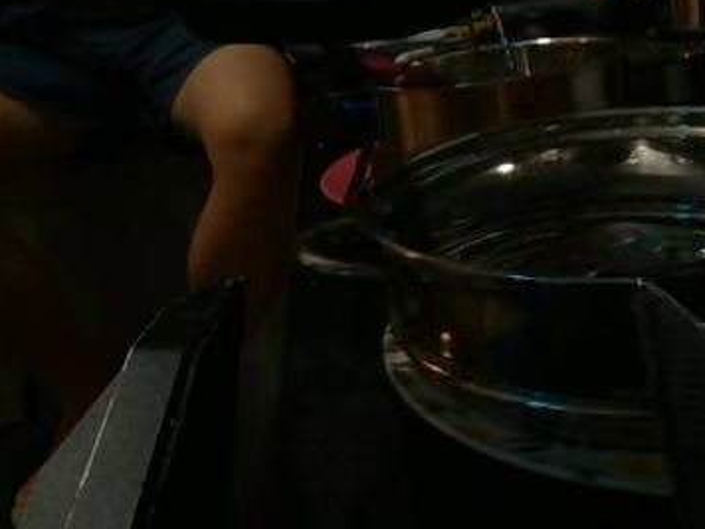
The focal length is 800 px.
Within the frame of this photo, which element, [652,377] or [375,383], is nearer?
[652,377]

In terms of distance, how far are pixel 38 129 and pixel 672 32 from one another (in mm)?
675

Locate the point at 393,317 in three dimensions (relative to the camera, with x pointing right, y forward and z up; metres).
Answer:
(0.013, 0.271, -0.017)

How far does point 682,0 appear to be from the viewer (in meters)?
0.615

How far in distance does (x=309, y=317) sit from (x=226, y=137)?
0.577 m

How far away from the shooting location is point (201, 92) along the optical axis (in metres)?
0.879

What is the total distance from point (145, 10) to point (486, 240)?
149mm

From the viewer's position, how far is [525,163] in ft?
1.008

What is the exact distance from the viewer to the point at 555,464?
0.205 meters

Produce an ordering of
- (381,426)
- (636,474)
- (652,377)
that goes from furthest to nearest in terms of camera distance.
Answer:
(381,426), (636,474), (652,377)

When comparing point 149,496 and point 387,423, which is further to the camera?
point 387,423

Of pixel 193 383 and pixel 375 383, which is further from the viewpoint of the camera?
pixel 375 383

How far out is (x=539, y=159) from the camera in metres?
0.307

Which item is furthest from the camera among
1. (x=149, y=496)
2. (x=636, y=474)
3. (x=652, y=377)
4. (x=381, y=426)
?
(x=381, y=426)

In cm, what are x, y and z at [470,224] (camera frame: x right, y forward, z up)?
(4.3, 30.0, 1.6)

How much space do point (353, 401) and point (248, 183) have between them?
0.639 m

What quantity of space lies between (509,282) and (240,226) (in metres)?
0.715

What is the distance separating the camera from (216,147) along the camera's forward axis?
0.883m

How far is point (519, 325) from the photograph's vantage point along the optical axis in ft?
0.702

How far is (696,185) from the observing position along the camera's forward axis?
286 mm

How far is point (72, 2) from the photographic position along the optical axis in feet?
0.668

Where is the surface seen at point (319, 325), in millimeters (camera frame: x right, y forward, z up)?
(-13, 325, -23)
